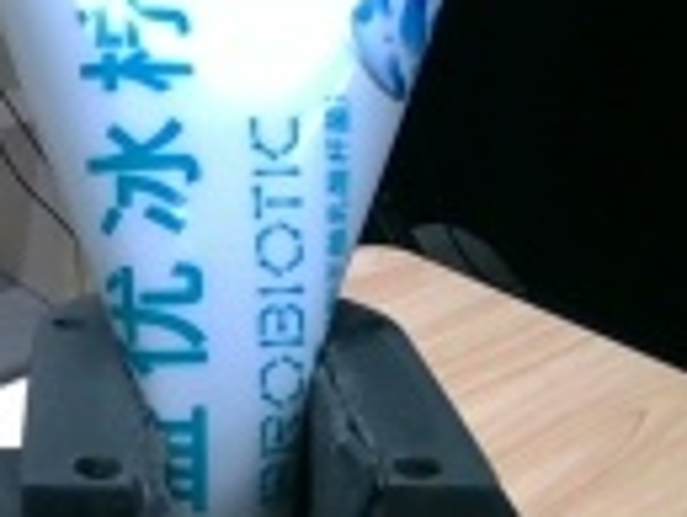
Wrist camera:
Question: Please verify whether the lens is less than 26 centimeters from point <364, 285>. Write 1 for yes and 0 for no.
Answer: 0

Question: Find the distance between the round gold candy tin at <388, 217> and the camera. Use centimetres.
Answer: Round gold candy tin not visible

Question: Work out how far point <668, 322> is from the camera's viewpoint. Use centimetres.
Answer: 101.3 centimeters

